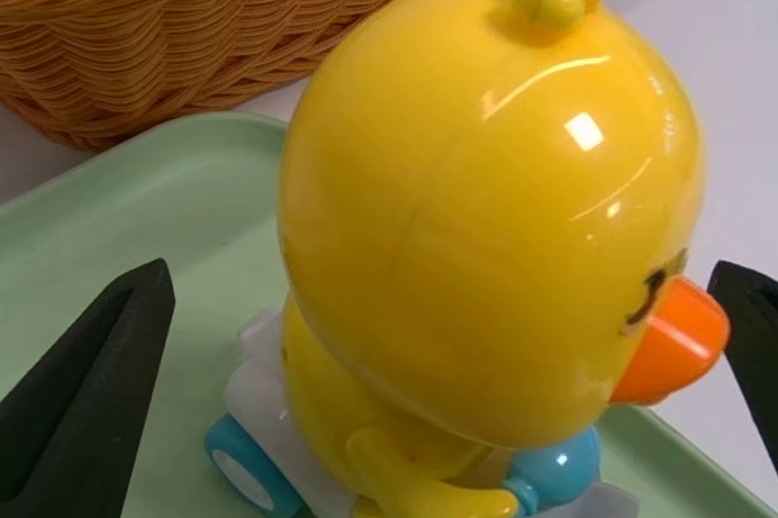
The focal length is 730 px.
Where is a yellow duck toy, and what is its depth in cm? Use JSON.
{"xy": [490, 188], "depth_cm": 7.3}
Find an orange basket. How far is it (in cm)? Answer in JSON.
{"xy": [130, 6], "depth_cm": 14.9}
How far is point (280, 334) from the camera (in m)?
0.149
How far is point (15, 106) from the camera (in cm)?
20.7
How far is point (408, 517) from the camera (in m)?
0.112
